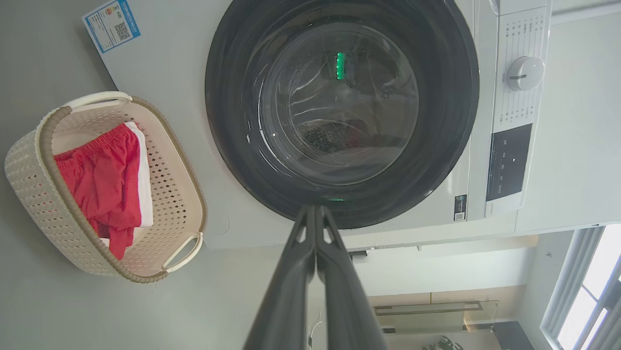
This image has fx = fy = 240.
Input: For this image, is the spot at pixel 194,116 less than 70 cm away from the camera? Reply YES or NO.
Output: YES.
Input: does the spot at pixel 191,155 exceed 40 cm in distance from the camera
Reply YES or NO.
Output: YES.
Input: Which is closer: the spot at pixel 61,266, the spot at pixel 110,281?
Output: The spot at pixel 61,266.
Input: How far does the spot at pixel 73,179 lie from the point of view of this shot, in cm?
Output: Approx. 34.3 cm.
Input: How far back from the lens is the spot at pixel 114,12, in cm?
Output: Approx. 40.5 cm.
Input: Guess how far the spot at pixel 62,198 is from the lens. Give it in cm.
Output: Approx. 25.5 cm.
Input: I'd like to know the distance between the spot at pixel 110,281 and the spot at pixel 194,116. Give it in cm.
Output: Approx. 34.6 cm.
